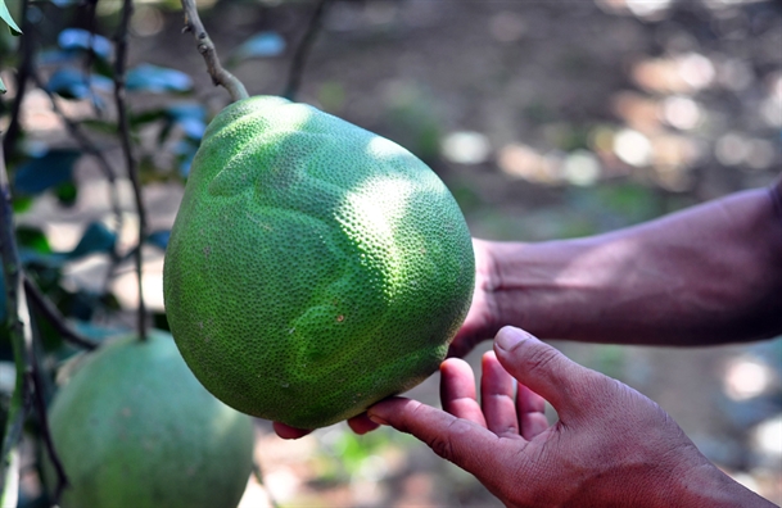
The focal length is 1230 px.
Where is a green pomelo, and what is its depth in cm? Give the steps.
Location: (312, 266)
Opposite edges: (245, 99), (366, 407)
Size in pixels = sqrt((366 - 245)^2 + (407 - 99)^2) = 331 px
Physical size: about 17.2 cm
Distance = focal length * physical size / size in pixels = 1230 * 17.2 / 331 = 63.9 cm
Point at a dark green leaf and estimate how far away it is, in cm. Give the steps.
Location: (45, 171)
Opposite edges: (14, 186), (81, 154)
Size in pixels = sqrt((81 - 14)^2 + (186 - 154)^2) = 74 px
Physical size: about 5.7 cm
Distance = focal length * physical size / size in pixels = 1230 * 5.7 / 74 = 94.7 cm
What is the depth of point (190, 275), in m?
0.64
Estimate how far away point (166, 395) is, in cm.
74.3
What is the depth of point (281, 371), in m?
0.64
